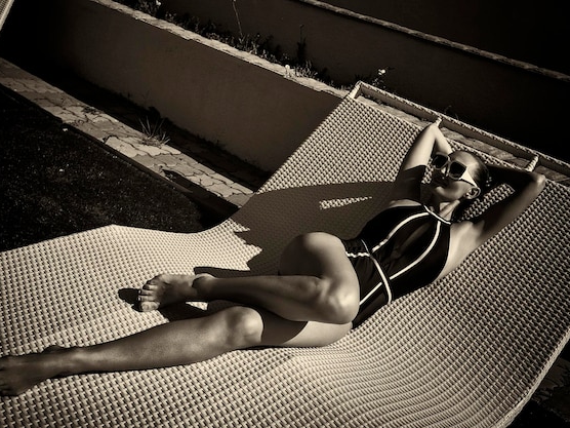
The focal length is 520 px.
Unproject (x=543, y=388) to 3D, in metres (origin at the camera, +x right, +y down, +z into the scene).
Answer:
(1.42, 0.96, 2.87)

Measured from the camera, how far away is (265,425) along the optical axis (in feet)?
5.73

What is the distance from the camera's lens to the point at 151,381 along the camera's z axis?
1808mm

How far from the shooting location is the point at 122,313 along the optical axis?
2047mm

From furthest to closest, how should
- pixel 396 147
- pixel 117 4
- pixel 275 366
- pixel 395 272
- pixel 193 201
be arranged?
pixel 117 4
pixel 193 201
pixel 396 147
pixel 395 272
pixel 275 366

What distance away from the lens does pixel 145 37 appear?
18.0ft

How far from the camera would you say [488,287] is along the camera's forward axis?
8.23 feet

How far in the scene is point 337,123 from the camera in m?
3.28

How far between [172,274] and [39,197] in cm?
175

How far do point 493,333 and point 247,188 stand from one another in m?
2.61

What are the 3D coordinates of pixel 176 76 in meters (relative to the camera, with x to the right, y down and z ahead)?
(-1.11, -1.41, 5.32)

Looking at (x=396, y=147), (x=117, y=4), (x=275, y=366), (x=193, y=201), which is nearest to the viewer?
(x=275, y=366)

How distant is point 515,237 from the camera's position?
2.62m

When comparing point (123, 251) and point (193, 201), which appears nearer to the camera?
point (123, 251)

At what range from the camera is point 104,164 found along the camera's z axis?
4.17 metres

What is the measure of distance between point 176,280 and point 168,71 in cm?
375

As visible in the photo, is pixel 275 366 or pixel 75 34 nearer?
pixel 275 366

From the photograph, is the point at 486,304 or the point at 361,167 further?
the point at 361,167

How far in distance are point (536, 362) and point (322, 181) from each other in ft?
4.83

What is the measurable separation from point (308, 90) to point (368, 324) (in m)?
2.57

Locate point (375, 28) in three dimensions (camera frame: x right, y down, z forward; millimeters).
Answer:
(1109, -2270, 6369)

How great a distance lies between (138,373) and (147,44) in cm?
445

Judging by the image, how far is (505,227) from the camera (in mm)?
2669
